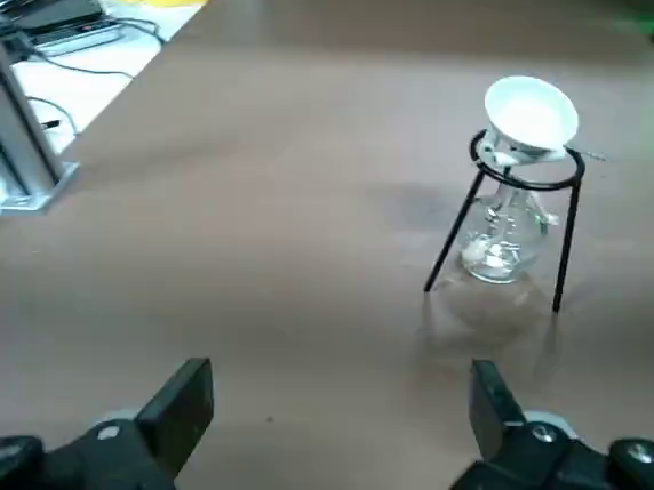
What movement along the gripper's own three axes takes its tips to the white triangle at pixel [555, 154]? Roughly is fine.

right 13 centimeters / up 8 centimeters / forward 15 centimeters

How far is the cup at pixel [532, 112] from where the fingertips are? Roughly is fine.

approx. 23 centimeters

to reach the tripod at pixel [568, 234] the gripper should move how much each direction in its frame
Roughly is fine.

right 16 centimeters / up 2 centimeters / forward 19 centimeters

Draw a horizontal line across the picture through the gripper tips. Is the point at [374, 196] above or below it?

above

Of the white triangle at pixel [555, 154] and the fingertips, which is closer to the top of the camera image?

the white triangle at pixel [555, 154]

